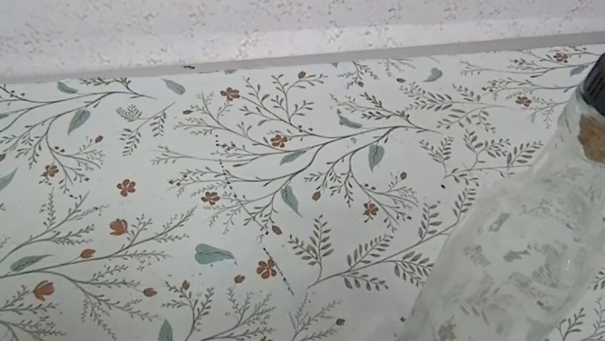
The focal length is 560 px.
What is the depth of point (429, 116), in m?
0.541
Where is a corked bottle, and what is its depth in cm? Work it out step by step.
Position in the image: (518, 265)
Endpoints: (478, 202), (586, 291)
Size in pixels = √((586 - 478)² + (291 - 202)²) = 140 px
Real size ≈ 5.7 cm
Distance = focal length · real size / size in pixels = 560 · 5.7 / 140 = 22.8 cm
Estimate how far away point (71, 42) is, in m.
0.580
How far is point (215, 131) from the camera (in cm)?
51.8
